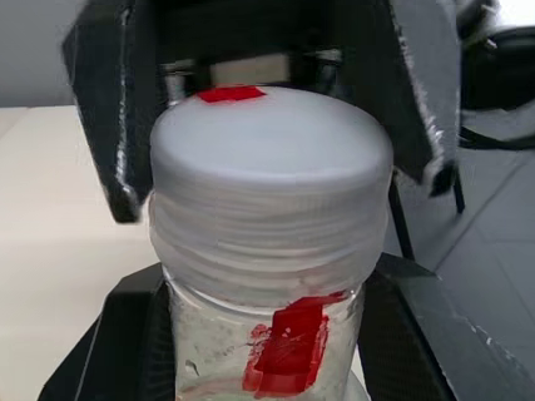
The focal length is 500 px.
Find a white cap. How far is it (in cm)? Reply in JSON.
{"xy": [270, 212], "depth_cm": 6.0}
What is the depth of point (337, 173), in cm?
6.1
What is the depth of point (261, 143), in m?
0.07
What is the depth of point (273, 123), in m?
0.07
